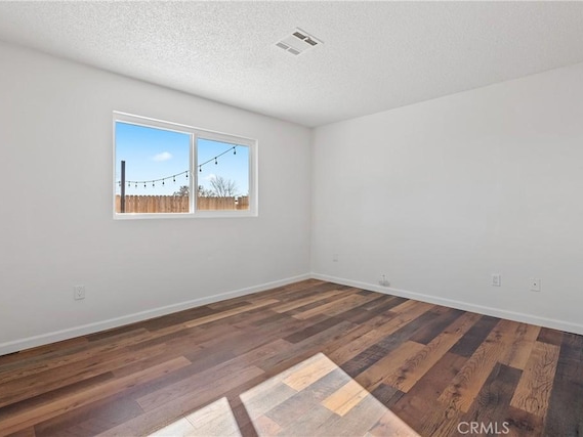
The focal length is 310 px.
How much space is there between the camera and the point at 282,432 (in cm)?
158

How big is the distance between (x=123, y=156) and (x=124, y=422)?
94.3 inches

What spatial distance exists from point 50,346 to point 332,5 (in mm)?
3343

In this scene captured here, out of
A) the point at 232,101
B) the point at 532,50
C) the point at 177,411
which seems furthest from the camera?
the point at 232,101

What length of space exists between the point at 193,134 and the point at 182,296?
187 centimetres

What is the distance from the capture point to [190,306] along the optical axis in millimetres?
3527

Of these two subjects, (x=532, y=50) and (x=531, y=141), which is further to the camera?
(x=531, y=141)

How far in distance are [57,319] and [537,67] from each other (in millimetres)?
4813

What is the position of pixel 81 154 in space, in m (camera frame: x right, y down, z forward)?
(-1.88, -0.58, 2.74)

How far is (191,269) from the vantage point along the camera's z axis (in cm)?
356

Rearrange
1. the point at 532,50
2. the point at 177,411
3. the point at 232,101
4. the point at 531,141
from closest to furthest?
the point at 177,411
the point at 532,50
the point at 531,141
the point at 232,101

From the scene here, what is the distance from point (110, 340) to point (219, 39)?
2633 mm

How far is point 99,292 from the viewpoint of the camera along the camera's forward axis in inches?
112

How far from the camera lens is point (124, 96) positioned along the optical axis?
9.82 feet

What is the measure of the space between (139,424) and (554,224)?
3698 millimetres

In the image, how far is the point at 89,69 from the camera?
2.76 meters

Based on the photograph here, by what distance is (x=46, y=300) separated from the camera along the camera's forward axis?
2552 mm

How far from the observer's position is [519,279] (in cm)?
320

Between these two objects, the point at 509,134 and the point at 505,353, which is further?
the point at 509,134

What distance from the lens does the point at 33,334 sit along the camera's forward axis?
2.49m

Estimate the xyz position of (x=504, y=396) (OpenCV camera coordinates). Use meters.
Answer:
(1.28, 1.07, 1.92)

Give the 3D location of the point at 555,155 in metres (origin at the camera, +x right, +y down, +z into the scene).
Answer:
(2.46, -0.59, 3.00)

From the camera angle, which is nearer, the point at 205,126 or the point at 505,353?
the point at 505,353
